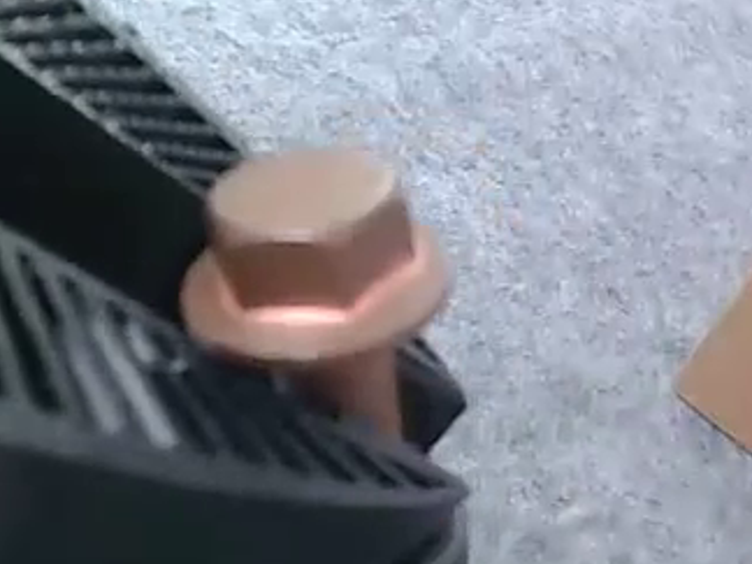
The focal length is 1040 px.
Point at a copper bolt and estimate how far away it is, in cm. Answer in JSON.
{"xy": [316, 272], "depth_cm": 7.9}
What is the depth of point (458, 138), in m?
0.390
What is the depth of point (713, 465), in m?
0.335
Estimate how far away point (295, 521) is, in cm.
7.9
